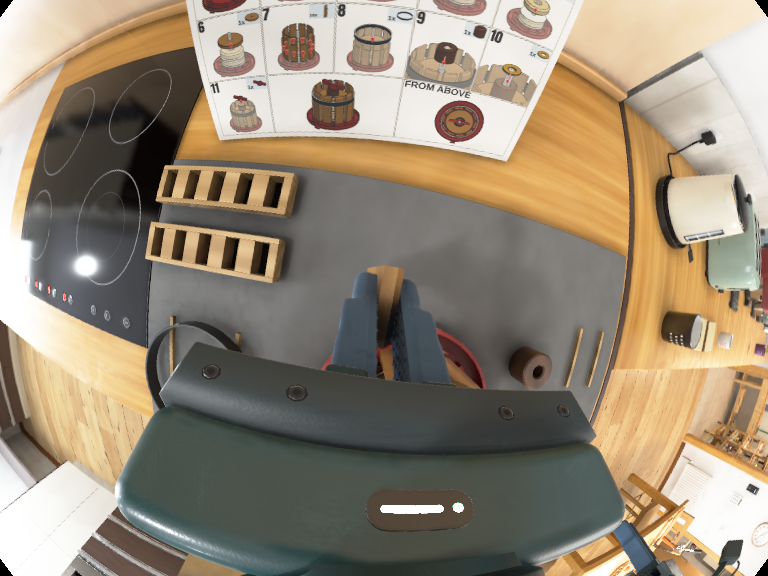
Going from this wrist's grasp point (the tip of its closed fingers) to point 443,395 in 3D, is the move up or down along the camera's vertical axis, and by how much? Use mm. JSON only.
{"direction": "down", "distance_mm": 24}

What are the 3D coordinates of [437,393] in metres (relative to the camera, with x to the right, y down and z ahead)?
(0.013, 0.026, 0.065)

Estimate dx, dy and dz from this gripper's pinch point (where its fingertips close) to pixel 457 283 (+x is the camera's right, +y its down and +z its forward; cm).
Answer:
(9.5, -0.8, 20.6)

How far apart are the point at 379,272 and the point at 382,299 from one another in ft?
0.08

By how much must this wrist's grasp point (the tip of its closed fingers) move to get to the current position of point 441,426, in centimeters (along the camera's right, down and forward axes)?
(1.3, 2.8, -9.7)

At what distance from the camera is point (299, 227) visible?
33.6 cm

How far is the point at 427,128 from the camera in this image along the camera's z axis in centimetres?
32.5

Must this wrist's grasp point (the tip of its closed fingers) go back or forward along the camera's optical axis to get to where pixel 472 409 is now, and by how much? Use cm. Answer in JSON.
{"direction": "back", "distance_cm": 9.1}

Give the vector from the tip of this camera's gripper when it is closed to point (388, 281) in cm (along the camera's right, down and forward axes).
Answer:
(0.2, -0.5, -3.1)

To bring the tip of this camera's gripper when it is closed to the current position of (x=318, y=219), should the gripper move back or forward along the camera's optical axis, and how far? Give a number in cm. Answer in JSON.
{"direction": "forward", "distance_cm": 18.5}

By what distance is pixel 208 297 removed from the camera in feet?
1.08

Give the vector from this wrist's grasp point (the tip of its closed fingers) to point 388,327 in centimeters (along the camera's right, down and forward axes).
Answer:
(0.2, 1.5, -2.8)

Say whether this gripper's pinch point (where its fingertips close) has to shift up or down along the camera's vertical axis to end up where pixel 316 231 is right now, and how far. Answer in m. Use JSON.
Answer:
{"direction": "up", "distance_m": 0.072}

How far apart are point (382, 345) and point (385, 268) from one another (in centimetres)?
3.4

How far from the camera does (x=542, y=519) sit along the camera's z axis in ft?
0.12

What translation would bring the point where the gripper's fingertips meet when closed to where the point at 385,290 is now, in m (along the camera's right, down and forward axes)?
(0.001, -0.001, -0.031)

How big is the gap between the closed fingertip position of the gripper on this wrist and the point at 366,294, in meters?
0.03

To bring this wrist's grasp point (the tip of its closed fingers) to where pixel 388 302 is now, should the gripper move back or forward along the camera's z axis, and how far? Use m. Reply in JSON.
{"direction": "back", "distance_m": 0.030}

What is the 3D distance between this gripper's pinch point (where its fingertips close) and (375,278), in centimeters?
1.3
